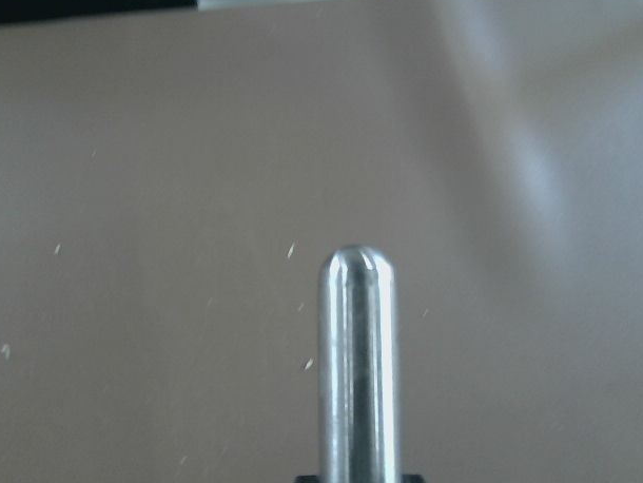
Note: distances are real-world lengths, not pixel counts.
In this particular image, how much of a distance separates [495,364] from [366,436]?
227mm

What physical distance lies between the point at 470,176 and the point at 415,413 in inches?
7.05

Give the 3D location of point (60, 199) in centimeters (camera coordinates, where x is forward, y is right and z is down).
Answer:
(33.6, -17.8, -2.8)

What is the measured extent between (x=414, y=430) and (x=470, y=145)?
21.7 centimetres

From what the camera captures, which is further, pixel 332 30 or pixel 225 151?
pixel 332 30

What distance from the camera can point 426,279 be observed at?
0.337 meters

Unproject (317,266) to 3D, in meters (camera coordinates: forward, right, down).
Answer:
(0.334, -0.002, 0.017)

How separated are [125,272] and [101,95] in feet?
0.471

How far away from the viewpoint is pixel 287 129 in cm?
37.3

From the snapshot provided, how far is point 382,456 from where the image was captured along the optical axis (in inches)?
5.14

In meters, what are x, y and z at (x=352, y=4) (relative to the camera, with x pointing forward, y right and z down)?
(0.423, 0.027, -0.205)

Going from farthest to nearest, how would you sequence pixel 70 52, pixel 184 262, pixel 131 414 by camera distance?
1. pixel 70 52
2. pixel 184 262
3. pixel 131 414

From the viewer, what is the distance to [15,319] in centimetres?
30.4

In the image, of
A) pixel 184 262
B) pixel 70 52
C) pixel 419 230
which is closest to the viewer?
pixel 184 262

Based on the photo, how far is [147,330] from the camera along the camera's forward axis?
30.8 centimetres

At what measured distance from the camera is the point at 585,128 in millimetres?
398

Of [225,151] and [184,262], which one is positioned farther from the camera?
[225,151]

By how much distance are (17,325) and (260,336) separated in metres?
0.150

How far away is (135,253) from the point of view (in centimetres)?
32.6

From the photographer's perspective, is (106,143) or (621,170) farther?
(621,170)

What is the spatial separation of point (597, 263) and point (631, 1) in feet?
0.915

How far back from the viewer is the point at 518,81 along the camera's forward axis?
1.343 ft

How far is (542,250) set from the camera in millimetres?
353
